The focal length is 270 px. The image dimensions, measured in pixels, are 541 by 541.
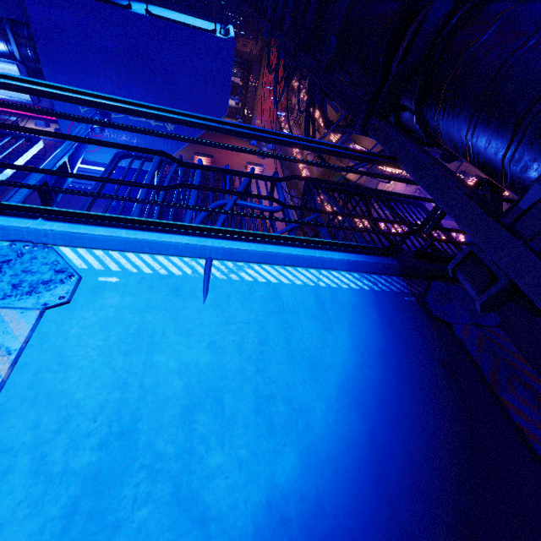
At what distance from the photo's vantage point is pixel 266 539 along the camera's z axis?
5.32 ft

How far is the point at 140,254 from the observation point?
2949 mm

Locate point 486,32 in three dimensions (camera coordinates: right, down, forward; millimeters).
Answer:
(1853, -2041, 2320)

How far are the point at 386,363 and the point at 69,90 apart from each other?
3610mm

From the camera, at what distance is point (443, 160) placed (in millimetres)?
4562

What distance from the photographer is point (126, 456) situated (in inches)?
68.5

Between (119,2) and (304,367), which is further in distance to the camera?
(119,2)

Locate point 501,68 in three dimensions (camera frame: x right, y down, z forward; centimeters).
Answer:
(180, -158, 211)

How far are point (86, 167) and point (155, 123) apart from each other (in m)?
18.3

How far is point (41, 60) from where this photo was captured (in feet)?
34.6

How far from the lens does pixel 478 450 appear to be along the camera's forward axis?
230 centimetres

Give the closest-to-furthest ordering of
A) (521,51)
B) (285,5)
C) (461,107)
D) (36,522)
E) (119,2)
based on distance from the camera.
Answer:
(36,522)
(521,51)
(461,107)
(285,5)
(119,2)

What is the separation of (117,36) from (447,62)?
504 inches

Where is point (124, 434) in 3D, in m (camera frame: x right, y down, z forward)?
(-0.98, 1.10, 1.82)

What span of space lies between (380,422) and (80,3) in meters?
15.1

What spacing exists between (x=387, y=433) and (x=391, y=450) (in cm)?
12

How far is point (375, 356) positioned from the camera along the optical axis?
8.98ft

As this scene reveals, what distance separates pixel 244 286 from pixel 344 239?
22.5 meters

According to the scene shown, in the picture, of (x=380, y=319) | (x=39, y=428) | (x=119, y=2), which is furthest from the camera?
(x=119, y=2)

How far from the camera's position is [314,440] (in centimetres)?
206

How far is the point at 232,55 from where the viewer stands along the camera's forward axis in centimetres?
1112

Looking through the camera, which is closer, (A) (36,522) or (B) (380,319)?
(A) (36,522)

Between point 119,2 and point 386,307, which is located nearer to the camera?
point 386,307
